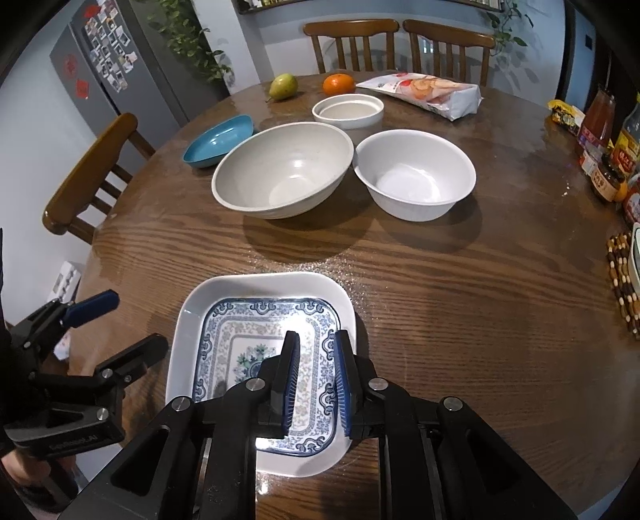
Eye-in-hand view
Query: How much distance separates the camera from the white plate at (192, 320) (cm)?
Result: That's 19 cm.
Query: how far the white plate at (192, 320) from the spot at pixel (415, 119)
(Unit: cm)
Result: Just about 41 cm.
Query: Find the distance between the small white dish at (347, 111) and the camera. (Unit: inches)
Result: I'd say 11 in.
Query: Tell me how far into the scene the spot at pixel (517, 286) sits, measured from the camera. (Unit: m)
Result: Roughly 0.17 m.
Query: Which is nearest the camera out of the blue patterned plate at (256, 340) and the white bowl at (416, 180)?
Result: That would be the blue patterned plate.
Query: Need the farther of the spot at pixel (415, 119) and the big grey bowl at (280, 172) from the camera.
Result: The spot at pixel (415, 119) is further away.
